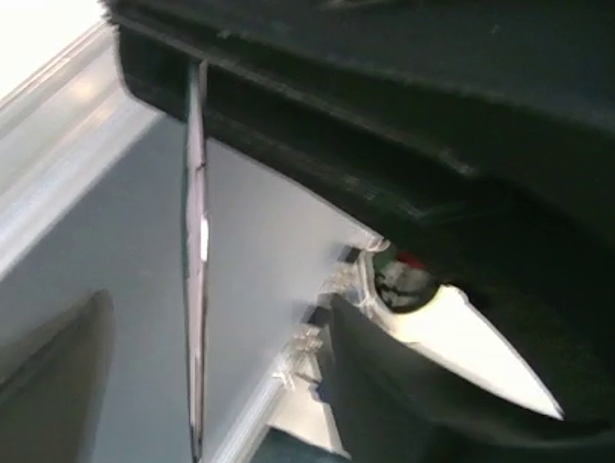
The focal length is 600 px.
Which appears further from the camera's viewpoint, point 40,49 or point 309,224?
point 309,224

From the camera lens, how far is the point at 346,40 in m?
0.083

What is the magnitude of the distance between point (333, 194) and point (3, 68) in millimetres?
302

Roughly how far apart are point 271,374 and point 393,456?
0.718 meters

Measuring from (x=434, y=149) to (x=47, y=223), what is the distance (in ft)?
1.183

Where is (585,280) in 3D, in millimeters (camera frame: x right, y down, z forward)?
(43, 8, 97)

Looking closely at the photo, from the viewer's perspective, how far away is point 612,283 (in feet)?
0.313

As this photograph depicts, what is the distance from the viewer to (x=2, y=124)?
0.339 m

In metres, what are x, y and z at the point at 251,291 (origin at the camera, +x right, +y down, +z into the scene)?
(-0.064, 0.068, 0.672)

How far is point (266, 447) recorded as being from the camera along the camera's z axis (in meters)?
0.819

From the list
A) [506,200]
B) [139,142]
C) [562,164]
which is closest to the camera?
[562,164]

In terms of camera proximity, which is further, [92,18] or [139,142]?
[139,142]

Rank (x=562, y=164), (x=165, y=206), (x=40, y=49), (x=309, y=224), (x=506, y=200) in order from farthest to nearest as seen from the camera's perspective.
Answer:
1. (x=309, y=224)
2. (x=165, y=206)
3. (x=40, y=49)
4. (x=506, y=200)
5. (x=562, y=164)

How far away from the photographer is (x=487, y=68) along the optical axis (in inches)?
3.25

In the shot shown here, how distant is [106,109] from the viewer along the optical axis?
0.412m

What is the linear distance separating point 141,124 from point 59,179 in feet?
0.281

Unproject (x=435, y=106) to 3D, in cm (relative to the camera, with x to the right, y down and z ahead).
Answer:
(1.6, -1.6, 7.9)

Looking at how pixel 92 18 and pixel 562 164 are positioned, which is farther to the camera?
pixel 92 18

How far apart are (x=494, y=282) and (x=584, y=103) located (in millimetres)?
39

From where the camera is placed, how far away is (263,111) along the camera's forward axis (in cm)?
10.3

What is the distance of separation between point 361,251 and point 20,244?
0.590 metres

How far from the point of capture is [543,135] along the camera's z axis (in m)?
0.074

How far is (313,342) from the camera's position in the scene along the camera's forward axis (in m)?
0.872
